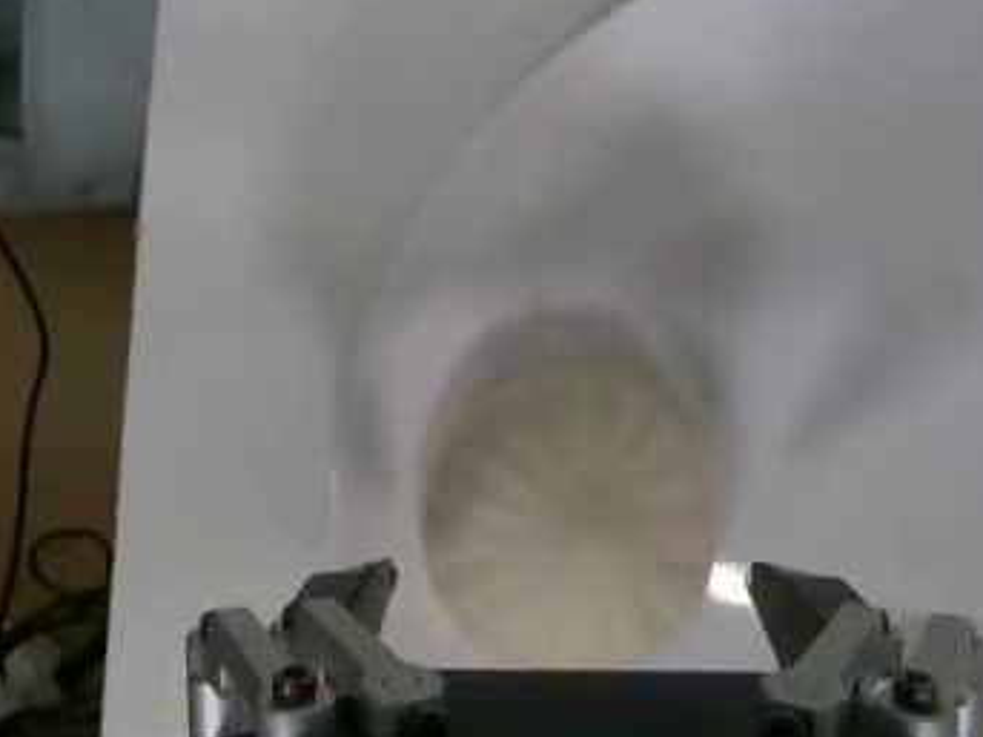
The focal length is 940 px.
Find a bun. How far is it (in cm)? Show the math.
Pixel: (568, 486)
Endpoints: (425, 514), (715, 514)
Apparent size = 715 - 425 = 290 px
Actual size ≈ 7.2 cm
Depth = focal length · actual size / apparent size = 940 · 7.2 / 290 = 23.3 cm
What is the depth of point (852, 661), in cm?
16.6
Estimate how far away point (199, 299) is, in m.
0.276
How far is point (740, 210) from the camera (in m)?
0.263
